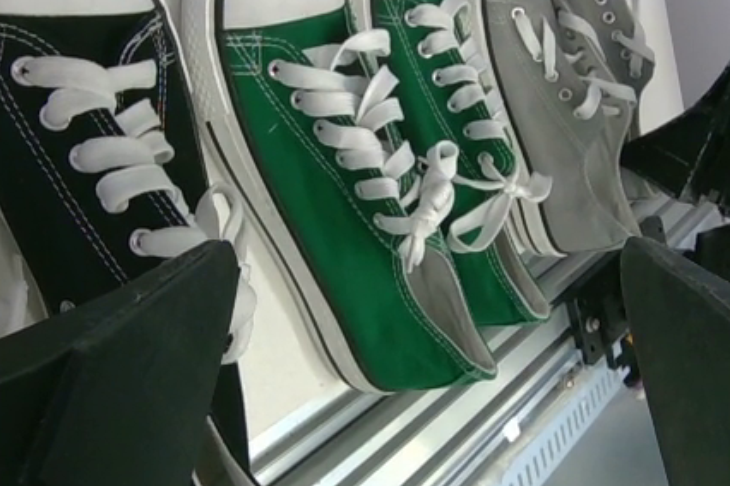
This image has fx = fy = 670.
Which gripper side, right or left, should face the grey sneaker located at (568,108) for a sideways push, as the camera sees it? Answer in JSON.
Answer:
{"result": "right"}
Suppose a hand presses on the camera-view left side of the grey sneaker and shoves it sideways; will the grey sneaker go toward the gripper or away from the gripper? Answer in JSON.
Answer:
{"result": "away from the gripper"}
